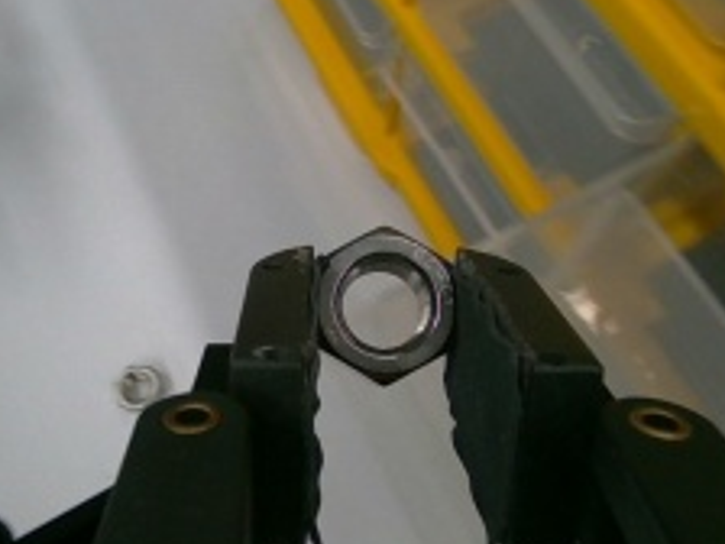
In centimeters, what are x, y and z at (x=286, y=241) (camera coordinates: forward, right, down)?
(37.1, -4.1, -1.6)

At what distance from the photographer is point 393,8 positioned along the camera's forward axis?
282 millimetres

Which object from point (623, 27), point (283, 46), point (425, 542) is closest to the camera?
point (623, 27)

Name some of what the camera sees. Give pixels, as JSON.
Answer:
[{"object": "hex nut", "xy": [380, 302]}]

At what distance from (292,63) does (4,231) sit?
0.19 meters

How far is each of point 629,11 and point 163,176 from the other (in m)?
0.28

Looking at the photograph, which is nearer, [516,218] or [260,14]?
[516,218]

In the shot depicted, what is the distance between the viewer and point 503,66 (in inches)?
9.30

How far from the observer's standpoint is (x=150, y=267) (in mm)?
363

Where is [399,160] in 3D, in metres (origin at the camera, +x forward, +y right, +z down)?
(0.362, 0.019, -0.057)

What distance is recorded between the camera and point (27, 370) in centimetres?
34.1

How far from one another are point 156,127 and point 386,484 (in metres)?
0.23

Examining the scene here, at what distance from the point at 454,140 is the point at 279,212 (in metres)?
0.13

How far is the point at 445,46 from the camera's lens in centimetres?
26.9

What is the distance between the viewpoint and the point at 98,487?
32.3 centimetres

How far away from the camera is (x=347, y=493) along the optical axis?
32.6 centimetres

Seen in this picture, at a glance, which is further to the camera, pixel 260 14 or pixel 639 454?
pixel 260 14

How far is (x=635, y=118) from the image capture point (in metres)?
0.17
